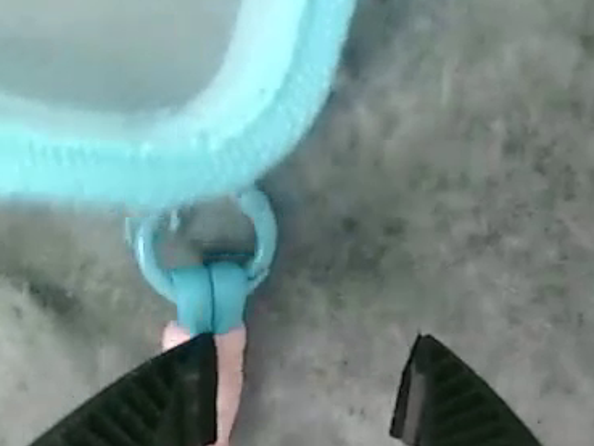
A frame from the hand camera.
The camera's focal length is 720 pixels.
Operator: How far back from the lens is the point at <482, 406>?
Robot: Close to 109mm.
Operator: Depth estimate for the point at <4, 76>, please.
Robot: 113mm.
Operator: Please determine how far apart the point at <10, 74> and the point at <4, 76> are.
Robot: About 1mm apart.
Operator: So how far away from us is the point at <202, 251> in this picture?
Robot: Depth: 126mm.
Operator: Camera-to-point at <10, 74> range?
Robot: It's 113mm away.
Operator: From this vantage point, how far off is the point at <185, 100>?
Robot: It's 116mm away.
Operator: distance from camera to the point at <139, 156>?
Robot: Depth: 109mm.
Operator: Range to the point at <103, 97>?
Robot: Around 115mm.
